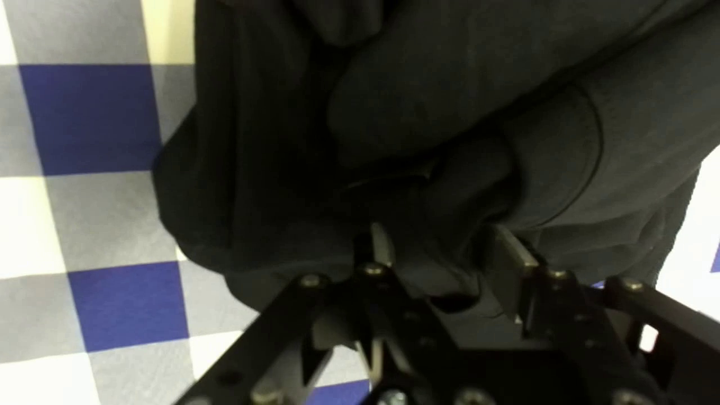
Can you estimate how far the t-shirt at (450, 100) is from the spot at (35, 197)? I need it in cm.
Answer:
16.0cm
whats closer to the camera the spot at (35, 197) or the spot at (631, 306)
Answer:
The spot at (631, 306)
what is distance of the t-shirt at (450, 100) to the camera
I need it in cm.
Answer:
15.0cm
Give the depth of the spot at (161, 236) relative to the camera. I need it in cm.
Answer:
17.4cm
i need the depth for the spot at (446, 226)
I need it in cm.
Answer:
15.5cm
